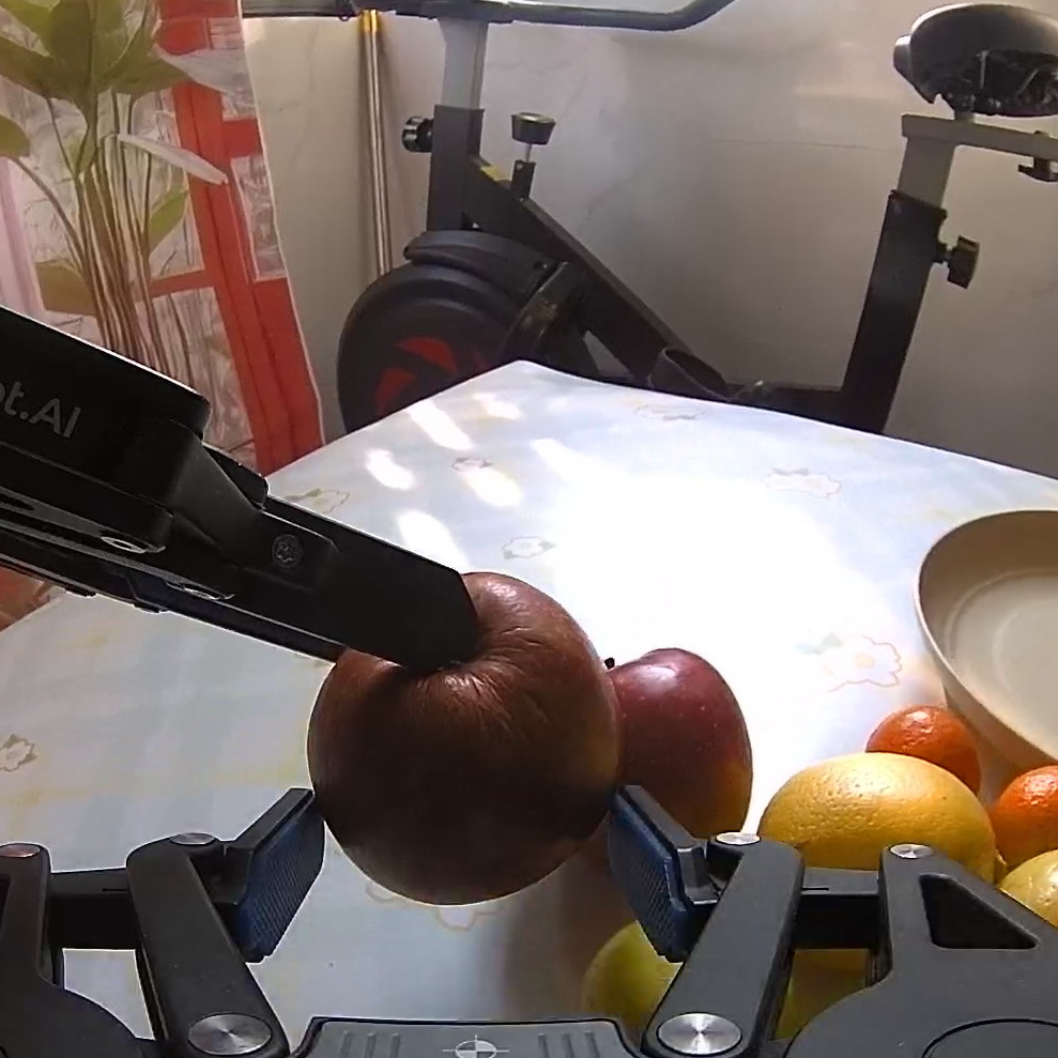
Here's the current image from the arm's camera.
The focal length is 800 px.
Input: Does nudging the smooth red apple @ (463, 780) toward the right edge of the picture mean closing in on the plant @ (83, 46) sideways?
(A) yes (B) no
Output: (B)
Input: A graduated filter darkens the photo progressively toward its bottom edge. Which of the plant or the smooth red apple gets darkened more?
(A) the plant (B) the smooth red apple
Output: (B)
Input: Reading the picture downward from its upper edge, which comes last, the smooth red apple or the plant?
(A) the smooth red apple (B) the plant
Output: (A)
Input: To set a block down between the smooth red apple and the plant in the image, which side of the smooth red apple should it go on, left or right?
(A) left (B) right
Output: (A)
